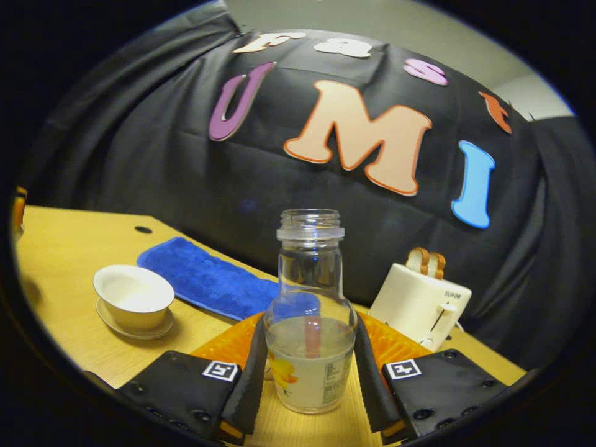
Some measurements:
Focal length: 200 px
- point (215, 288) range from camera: 0.284 metres
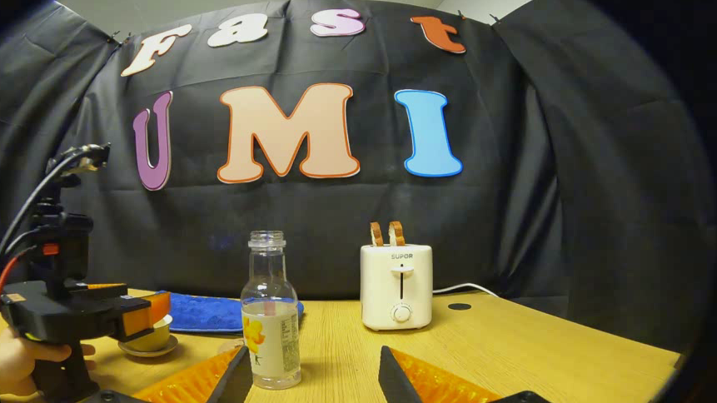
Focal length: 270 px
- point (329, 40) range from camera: 0.741 metres
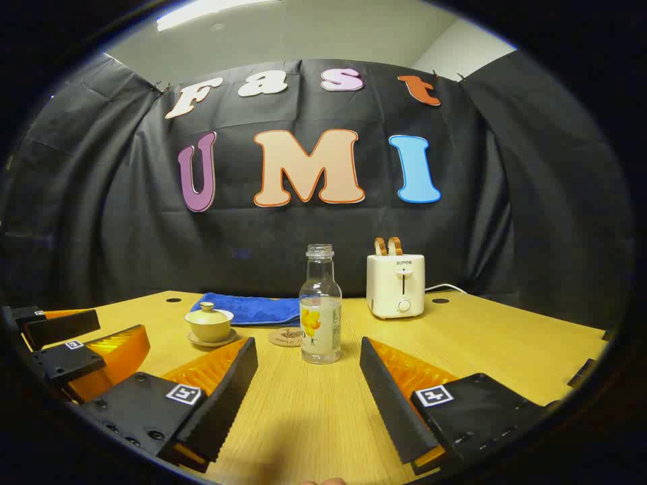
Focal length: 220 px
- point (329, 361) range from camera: 0.277 metres
